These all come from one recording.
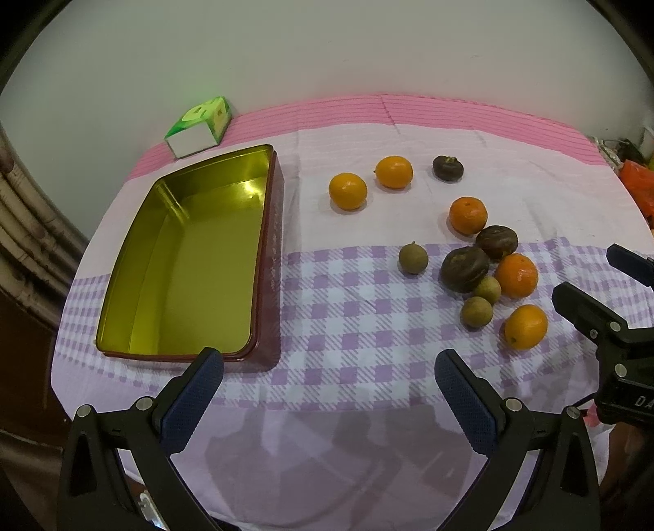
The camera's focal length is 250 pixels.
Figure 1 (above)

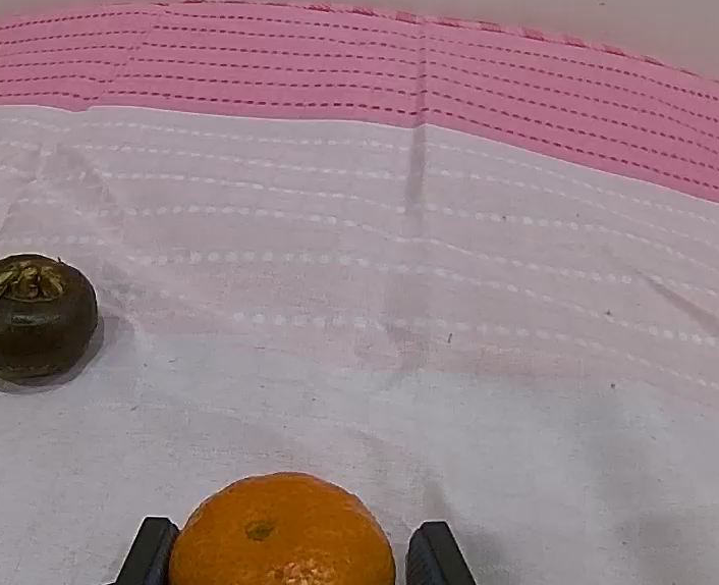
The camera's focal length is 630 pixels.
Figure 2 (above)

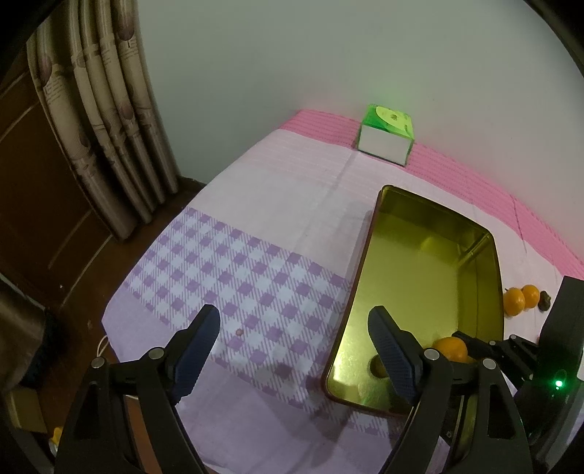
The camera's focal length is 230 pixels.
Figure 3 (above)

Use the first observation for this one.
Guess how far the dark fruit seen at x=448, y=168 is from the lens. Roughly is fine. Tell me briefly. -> Roughly 0.25 m from the viewpoint.
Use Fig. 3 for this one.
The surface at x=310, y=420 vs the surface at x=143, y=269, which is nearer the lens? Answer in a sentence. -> The surface at x=310, y=420 sits closer.
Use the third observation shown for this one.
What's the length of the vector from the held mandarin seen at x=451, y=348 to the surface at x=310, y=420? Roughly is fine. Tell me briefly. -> Roughly 0.14 m in a straight line.
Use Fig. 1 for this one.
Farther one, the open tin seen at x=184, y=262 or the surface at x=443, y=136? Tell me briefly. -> Probably the surface at x=443, y=136.
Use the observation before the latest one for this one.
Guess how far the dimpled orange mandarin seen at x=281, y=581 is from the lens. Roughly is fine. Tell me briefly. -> About 0.09 m.
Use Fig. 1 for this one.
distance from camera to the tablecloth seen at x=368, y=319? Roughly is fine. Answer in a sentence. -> It's 0.19 m away.
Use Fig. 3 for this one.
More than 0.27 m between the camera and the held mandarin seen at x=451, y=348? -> No
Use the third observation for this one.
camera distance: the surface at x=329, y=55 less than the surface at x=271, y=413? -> No
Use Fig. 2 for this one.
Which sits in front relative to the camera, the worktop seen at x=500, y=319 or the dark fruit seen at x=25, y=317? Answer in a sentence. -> It's the dark fruit.
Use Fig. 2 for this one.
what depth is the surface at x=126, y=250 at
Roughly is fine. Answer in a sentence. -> Its depth is about 0.18 m.
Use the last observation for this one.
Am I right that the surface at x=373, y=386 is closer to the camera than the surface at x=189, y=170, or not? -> Yes
